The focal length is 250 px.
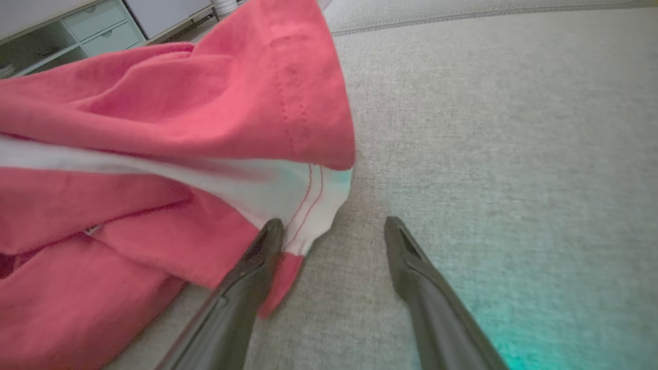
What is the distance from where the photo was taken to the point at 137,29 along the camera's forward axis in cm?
175.5

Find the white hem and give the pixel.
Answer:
[309,206]

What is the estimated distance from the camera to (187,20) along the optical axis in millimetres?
2085

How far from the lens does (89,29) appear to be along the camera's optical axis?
1.49 m

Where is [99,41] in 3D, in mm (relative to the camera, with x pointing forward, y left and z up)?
(1554, 1487, 1063)

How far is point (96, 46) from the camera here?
5.064 feet

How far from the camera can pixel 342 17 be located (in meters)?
0.45

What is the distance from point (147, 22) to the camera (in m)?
1.80

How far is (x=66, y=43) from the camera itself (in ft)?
4.87

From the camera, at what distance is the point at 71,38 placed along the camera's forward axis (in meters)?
1.45
